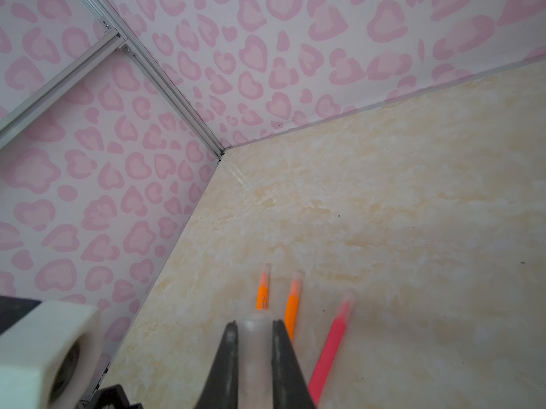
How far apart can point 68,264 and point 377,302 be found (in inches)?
24.35

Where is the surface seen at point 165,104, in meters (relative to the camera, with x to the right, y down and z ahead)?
(-0.331, -0.286, 0.675)

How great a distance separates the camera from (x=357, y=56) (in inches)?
18.57

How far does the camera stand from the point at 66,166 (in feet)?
1.571

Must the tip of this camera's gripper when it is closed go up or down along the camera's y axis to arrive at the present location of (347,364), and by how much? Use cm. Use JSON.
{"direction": "down", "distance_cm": 12.1}

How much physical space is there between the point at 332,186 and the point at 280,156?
187 mm

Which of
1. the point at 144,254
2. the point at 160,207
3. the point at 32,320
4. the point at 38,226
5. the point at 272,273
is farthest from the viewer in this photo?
the point at 160,207

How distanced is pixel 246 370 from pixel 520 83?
51.5cm

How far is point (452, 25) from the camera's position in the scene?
0.400 meters

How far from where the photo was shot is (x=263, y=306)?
355 mm

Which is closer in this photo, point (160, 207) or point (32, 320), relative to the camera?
point (32, 320)

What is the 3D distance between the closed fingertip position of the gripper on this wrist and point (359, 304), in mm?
248

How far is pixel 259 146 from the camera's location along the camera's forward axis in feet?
2.153

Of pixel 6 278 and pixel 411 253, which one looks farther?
pixel 6 278

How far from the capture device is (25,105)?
1.319ft

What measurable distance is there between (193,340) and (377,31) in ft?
2.013

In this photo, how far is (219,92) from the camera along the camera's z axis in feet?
2.090

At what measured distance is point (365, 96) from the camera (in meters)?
0.528

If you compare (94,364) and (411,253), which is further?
(411,253)

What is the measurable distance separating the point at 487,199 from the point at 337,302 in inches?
8.45

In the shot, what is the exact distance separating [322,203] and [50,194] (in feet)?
1.880

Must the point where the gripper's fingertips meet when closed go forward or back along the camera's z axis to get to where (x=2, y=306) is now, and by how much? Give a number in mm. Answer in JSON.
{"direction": "back", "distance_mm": 22}

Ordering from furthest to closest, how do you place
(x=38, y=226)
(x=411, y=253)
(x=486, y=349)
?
(x=38, y=226)
(x=411, y=253)
(x=486, y=349)

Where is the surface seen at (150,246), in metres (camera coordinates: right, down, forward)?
(-0.353, 0.113, 0.627)

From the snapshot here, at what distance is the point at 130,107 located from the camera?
593 mm

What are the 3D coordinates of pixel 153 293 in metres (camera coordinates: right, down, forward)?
(-0.287, 0.200, 0.524)

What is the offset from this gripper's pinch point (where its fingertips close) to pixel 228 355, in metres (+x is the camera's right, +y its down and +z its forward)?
(-0.005, -0.005, -0.021)
